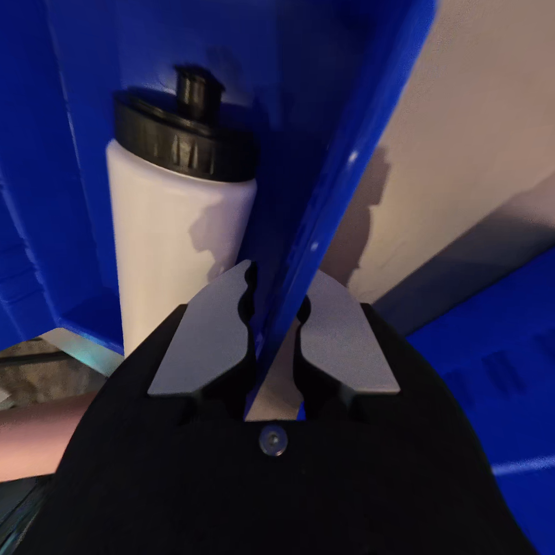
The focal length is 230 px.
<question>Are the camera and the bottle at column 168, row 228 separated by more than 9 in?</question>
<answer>no</answer>
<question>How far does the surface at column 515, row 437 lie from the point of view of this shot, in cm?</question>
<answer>About 9.1 cm from the camera.</answer>
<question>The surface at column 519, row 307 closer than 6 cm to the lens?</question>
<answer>no</answer>
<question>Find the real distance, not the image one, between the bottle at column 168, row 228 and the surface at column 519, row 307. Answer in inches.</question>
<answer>Looks like 7.3 in.</answer>
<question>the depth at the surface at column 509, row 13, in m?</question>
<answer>I'd estimate 0.095 m.</answer>
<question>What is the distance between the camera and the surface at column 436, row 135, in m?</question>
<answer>Roughly 0.122 m.</answer>
